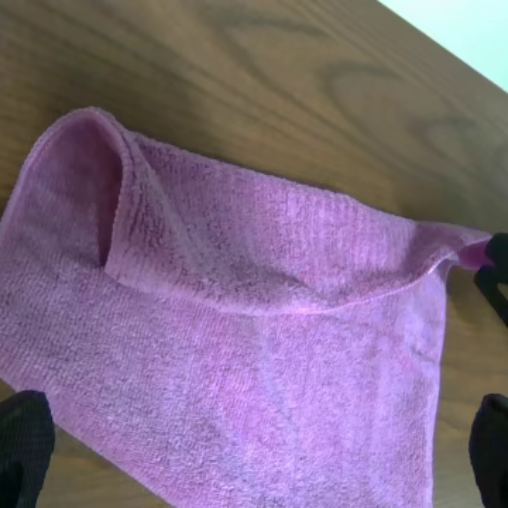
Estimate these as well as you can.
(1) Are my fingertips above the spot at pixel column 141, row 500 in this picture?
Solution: Yes.
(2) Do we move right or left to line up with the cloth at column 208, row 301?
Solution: Left.
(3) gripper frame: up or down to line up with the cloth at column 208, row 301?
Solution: Down.
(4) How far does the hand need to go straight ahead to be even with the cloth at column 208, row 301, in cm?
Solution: About 11.5 cm.
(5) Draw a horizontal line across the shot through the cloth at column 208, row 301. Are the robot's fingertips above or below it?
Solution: Below.
